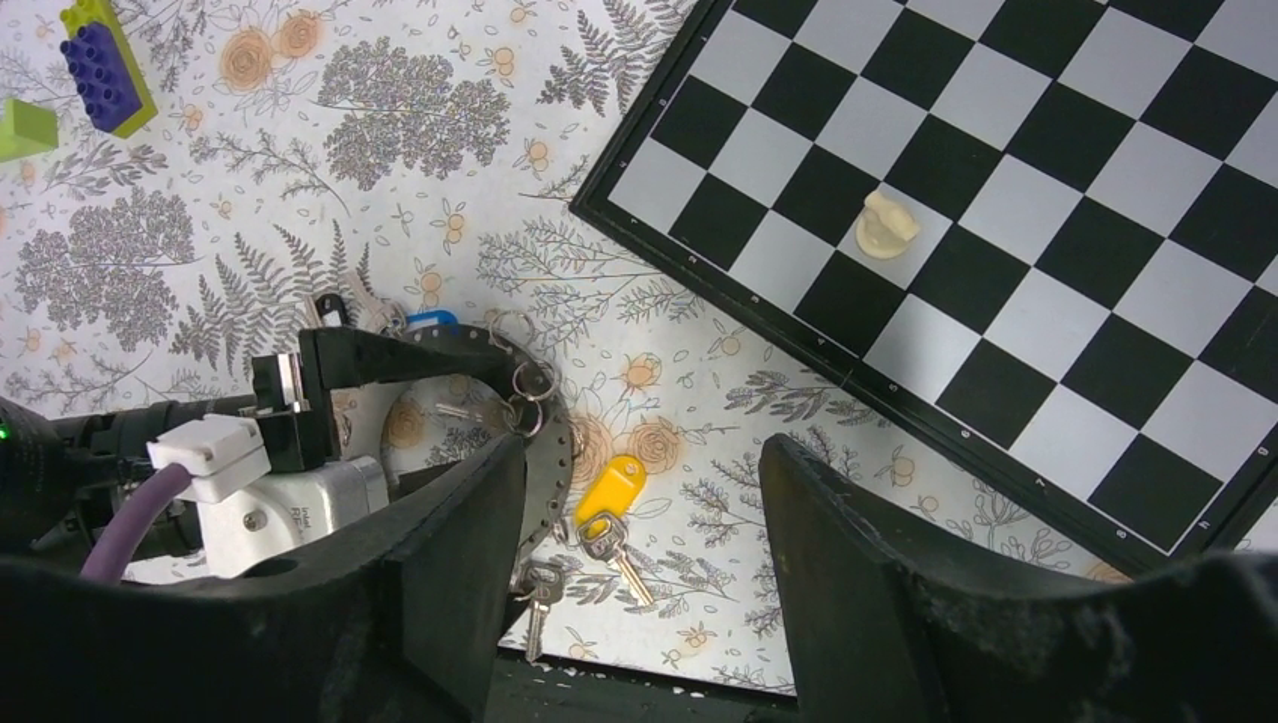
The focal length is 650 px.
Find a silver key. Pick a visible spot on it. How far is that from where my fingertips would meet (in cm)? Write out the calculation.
Where the fingertips would meet: pixel (641, 449), depth: about 14.9 cm
Silver key: pixel (543, 576), depth: about 34.6 cm
Ahead = object depth - fingertip depth = 34.6 - 14.9 = 19.7 cm
Right of the fingertips: about -5.3 cm
Down from the fingertips: about 9.2 cm
Total distance = sqrt(ahead^2 + right^2 + down^2) = sqrt(19.7^2 + (-5.3)^2 + 9.2^2) = 22.4 cm
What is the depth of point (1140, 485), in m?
0.263
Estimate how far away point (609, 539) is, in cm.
33.6
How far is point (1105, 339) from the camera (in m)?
0.267
